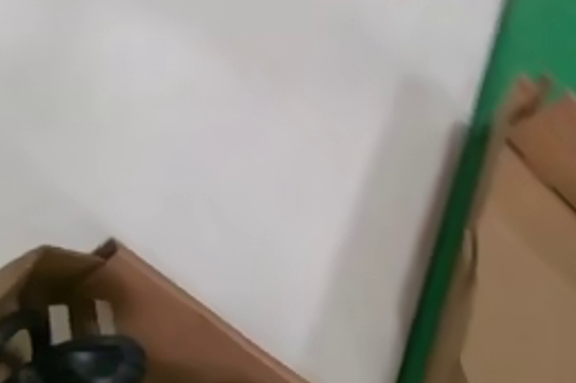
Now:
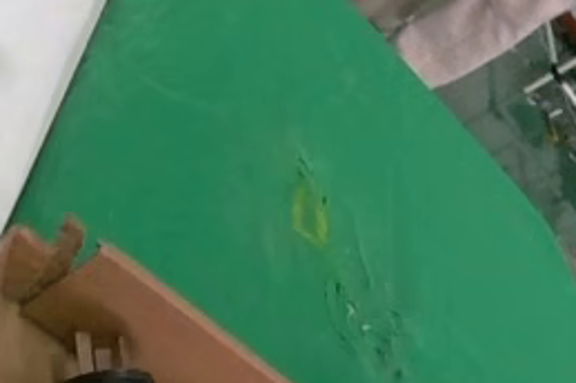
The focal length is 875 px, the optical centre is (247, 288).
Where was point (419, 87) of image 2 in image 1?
out of view
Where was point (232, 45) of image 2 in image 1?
out of view
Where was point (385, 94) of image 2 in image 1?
out of view
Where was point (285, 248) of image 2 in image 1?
out of view
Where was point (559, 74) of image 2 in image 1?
out of view
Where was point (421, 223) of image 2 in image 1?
out of view
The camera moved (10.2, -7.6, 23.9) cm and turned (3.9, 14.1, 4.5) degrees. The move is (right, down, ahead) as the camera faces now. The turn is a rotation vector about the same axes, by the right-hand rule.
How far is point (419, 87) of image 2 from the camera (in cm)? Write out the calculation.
In image 1: out of view, so can't triangulate
Depth ≈ 80.3 cm
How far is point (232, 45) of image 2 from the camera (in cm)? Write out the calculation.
In image 1: out of view, so can't triangulate
Depth ≈ 57.5 cm
